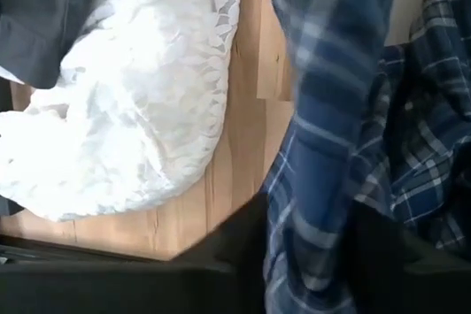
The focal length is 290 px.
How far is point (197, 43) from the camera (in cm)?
25.5
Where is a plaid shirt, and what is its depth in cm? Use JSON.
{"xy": [422, 137], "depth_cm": 21.6}
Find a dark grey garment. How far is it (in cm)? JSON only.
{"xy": [39, 21], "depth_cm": 23.4}
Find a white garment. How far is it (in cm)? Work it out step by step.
Pixel: (104, 150)
Edge pixels: (28, 107), (225, 107)
Size in pixels = 225 - 28 = 197 px
Real size ≈ 19.3 cm
Depth = focal length * real size / size in pixels = 290 * 19.3 / 197 = 28.4 cm
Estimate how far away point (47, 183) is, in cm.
30.0
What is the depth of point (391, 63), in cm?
23.5
